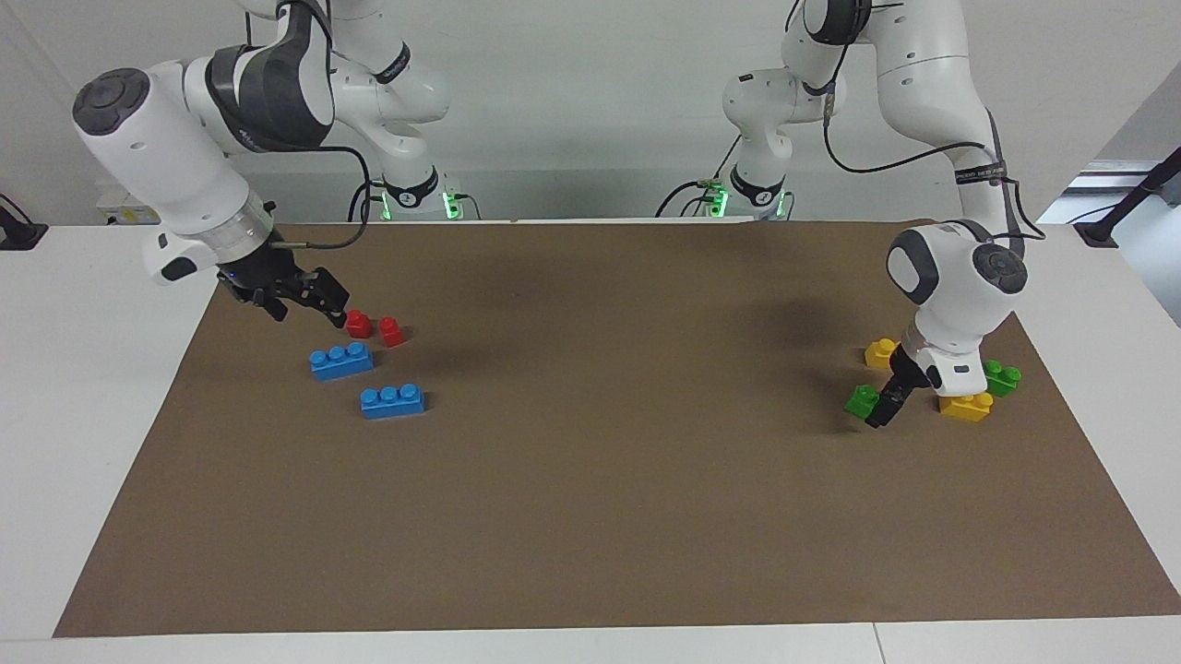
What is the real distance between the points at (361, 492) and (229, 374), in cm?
34.9
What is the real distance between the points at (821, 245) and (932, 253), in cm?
46.1
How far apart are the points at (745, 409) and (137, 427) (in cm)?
102.8
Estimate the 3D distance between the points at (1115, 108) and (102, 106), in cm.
252.5
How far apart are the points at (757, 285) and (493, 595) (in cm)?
75.2
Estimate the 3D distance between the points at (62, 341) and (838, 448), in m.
1.390
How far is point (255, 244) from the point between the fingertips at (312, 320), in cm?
18.0
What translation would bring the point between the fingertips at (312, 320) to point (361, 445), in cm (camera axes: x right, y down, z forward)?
-0.1, 20.3, 16.6
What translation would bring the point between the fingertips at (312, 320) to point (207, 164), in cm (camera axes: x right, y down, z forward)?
1.6, -14.2, -23.4
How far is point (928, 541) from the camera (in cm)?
85.8
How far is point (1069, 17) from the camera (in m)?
1.546
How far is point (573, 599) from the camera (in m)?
0.802
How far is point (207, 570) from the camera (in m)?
0.819
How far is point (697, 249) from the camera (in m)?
1.207
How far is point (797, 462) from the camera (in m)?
0.930
